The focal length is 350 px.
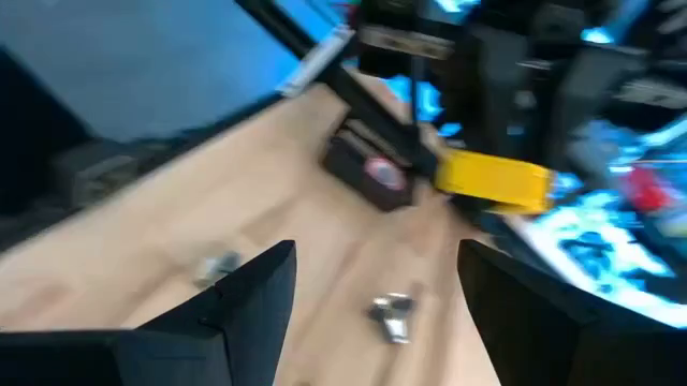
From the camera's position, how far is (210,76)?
1.608 ft

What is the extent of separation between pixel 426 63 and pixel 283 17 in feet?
1.893

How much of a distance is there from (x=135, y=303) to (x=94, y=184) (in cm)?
10.4

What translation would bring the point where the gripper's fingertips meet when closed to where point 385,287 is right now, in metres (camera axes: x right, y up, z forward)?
(0.035, -0.104, 0.341)

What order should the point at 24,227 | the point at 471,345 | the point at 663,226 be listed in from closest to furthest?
the point at 24,227, the point at 471,345, the point at 663,226

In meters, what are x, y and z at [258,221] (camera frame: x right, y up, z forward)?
(-0.106, -0.032, 0.398)

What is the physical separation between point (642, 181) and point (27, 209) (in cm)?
258.3

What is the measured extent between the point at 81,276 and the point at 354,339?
0.262 meters

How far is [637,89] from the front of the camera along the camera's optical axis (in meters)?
0.172

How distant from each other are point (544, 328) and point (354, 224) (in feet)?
1.371

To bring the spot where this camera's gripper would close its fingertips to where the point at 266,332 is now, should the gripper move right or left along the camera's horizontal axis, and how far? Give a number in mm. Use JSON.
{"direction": "left", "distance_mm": 29}

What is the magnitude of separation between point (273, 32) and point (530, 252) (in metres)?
0.667

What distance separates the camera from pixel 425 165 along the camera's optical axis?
2.163ft

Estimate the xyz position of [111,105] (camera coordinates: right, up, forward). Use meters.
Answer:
(-0.260, 0.095, 0.374)

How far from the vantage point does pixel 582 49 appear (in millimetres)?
161

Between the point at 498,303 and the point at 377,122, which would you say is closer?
the point at 498,303

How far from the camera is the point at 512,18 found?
16.3cm

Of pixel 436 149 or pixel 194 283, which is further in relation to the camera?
pixel 436 149

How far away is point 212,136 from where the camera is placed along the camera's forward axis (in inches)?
16.82

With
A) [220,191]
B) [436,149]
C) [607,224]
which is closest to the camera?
[220,191]

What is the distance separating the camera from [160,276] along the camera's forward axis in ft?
1.007

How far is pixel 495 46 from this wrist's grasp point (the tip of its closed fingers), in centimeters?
10.7

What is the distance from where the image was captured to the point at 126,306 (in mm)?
280

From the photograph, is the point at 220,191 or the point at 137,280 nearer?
the point at 137,280

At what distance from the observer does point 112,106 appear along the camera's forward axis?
0.374 m

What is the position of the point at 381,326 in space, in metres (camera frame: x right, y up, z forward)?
(0.036, -0.157, 0.408)

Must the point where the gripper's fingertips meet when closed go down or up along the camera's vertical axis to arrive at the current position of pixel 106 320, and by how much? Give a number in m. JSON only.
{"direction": "down", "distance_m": 0.080}
